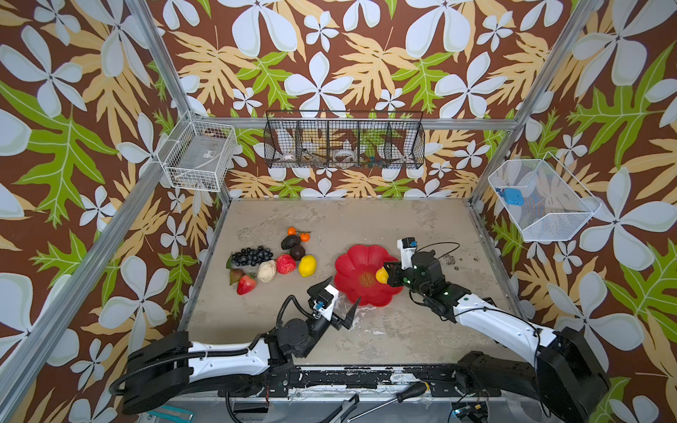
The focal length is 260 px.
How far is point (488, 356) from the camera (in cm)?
64.0
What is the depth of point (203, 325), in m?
0.865
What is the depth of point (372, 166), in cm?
94.9
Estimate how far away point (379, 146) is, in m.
1.002
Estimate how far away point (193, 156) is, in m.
0.864
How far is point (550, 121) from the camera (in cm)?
82.3
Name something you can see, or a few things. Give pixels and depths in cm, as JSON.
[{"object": "white wire basket", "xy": [198, 155], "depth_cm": 86.9}, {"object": "black pliers handle", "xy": [351, 403], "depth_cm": 72.0}, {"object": "white mesh basket", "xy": [554, 207], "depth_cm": 79.3}, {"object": "orange tangerine pair", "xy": [305, 236], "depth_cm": 105.8}, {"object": "aluminium rear crossbar", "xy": [214, 122], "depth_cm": 92.8}, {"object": "black handled screwdriver", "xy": [414, 390], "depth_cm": 72.6}]
